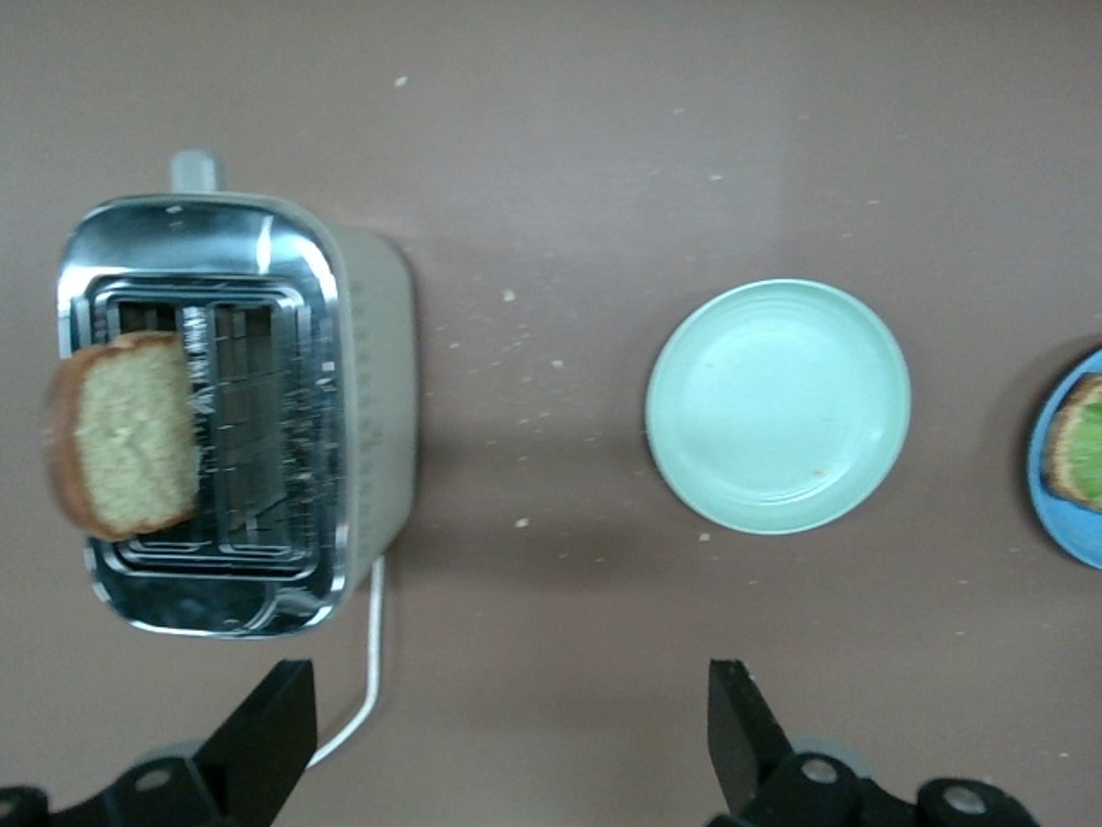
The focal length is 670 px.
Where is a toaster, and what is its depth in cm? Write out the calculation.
Position in the image: (288, 305)
Edge pixels: (232, 194), (247, 636)
Span in the image = sqrt((247 - 232)^2 + (636 - 194)^2) = 442 px
True span ≈ 24.6 cm
Depth = focal length * true span / span in the image = 670 * 24.6 / 442 = 37.3 cm
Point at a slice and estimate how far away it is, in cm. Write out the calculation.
Position in the image: (121, 440)
Edge pixels: (111, 341), (130, 537)
Span in the image = sqrt((130 - 111)^2 + (537 - 341)^2) = 197 px
True span ≈ 10.3 cm
Depth = focal length * true span / span in the image = 670 * 10.3 / 197 = 35.0 cm
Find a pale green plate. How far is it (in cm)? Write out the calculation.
Position in the image: (779, 395)
Edge pixels: (646, 406), (910, 406)
Span in the image = 910 - 646 = 264 px
True span ≈ 20.3 cm
Depth = focal length * true span / span in the image = 670 * 20.3 / 264 = 51.5 cm
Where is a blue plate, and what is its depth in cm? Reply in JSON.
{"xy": [1073, 524], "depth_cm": 53.8}
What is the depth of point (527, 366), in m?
0.54
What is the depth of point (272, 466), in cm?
38.4
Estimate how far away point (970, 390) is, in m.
0.53
